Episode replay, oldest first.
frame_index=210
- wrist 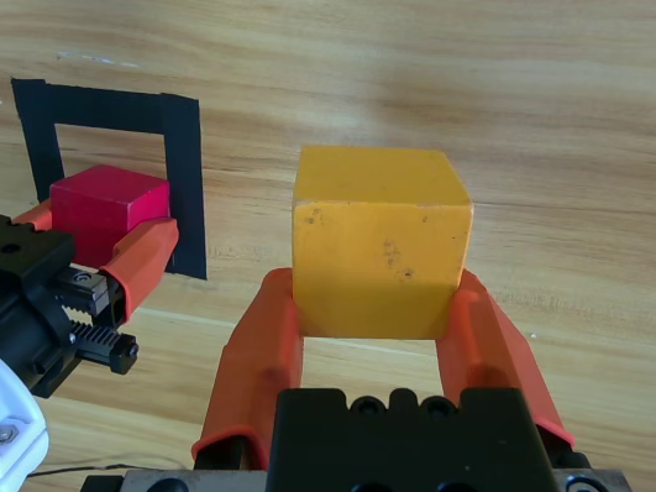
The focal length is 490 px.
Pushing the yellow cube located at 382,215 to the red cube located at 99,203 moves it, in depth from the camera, farther
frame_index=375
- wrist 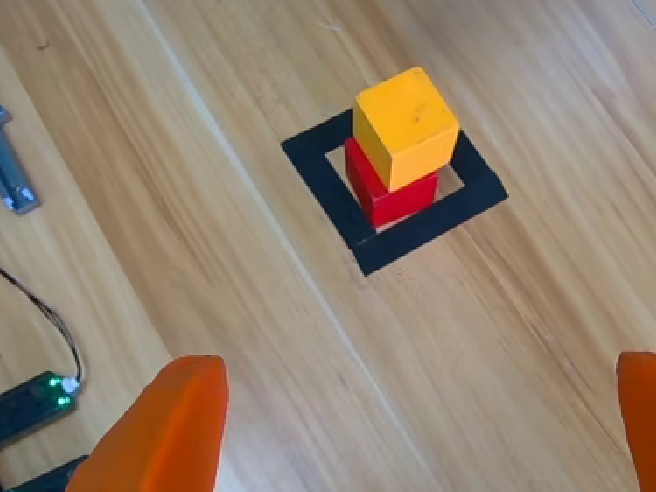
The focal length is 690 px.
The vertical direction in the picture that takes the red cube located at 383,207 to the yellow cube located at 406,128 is up.
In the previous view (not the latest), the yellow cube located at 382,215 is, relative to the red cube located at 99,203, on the right.
